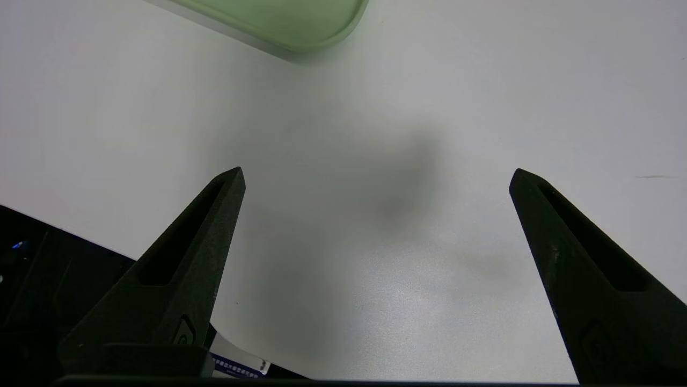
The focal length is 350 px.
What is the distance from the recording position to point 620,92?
0.683ft

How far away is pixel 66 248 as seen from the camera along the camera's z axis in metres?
0.29

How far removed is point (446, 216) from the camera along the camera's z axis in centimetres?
20.4

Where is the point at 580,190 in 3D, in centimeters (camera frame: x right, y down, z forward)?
(14.0, -0.3, 20.7)

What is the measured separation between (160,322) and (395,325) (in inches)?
6.34

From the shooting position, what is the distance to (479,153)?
0.20 m

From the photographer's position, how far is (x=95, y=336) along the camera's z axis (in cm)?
6.1

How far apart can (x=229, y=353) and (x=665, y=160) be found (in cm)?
28.4

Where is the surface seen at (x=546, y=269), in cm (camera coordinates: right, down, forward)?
(5.3, 2.0, 9.2)

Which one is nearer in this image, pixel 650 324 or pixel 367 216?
pixel 650 324

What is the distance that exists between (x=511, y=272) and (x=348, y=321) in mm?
101

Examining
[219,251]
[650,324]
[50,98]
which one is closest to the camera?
[650,324]

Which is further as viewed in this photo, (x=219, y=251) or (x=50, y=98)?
(x=50, y=98)

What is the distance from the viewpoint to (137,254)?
198 millimetres

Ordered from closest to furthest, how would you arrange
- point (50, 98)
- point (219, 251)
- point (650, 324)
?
point (650, 324), point (219, 251), point (50, 98)

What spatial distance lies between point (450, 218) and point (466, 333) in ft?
0.22

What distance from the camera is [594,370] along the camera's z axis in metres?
0.07

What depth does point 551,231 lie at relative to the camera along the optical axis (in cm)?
9.0

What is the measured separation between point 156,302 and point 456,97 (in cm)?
18.8

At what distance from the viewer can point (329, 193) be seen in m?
0.20

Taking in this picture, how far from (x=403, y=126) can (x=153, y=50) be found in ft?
0.50

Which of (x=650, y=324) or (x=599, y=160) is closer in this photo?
(x=650, y=324)

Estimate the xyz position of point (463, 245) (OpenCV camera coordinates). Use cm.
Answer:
(6.9, 2.9, 20.4)
